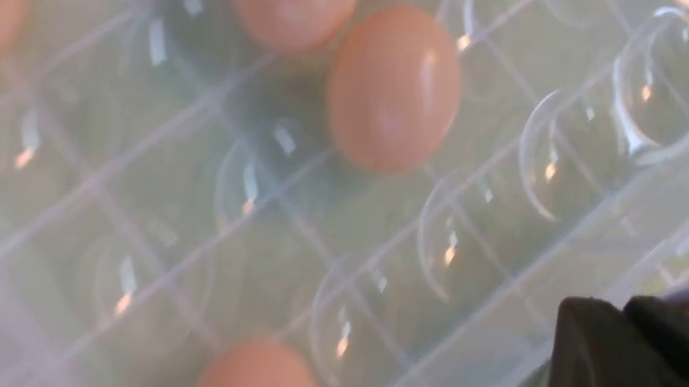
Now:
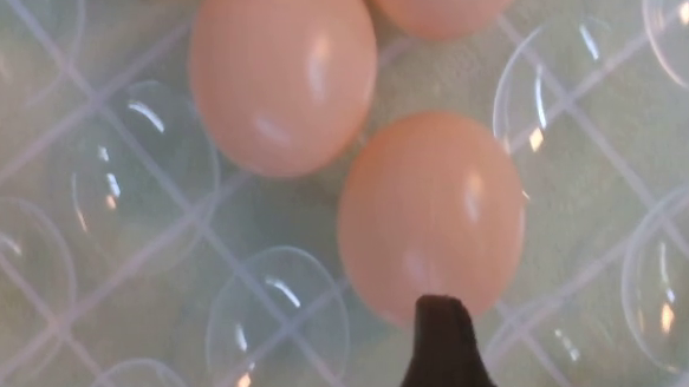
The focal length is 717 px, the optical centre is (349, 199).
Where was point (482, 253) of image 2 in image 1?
[433, 105]
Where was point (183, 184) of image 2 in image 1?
[201, 75]
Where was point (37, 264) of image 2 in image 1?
[79, 130]
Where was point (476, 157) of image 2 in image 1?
[430, 42]
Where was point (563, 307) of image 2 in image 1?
[480, 180]
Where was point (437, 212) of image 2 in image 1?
[404, 74]
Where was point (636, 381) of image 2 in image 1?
[530, 235]
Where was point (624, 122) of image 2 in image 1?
[522, 50]
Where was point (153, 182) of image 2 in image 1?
[177, 72]
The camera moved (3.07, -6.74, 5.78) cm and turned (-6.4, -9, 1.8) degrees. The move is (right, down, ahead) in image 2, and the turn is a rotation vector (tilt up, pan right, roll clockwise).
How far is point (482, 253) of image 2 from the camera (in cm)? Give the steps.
Same point in image 1: (433, 105)
Lens distortion: small
Without the rotation = (433, 105) rotated by (6.4, 9, -1.8) degrees = (549, 13)
Parallax in y = 13 - 253 = -240 px
Pixels from centre = 13 - 199 = -186 px
Depth = (focal length * move down - pixels from centre * move ahead) / parallax = (717 * (-6.74) - (-186) * 5.78) / (-240) = (-4832.58 - (-1075.08)) / (-240) = -3757.5 / (-240) = 15.7 cm
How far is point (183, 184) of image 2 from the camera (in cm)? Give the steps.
Same point in image 1: (201, 75)
Lens distortion: small
Without the rotation = (201, 75) rotated by (6.4, 9, -1.8) degrees = (308, -3)
Parallax in y = -3 - 184 = -187 px
Pixels from centre = -3 - 199 = -202 px
Depth = (focal length * move down - pixels from centre * move ahead) / parallax = (717 * (-6.74) - (-202) * 5.78) / (-187) = (-4832.58 - (-1167.56)) / (-187) = -3665.02 / (-187) = 19.6 cm
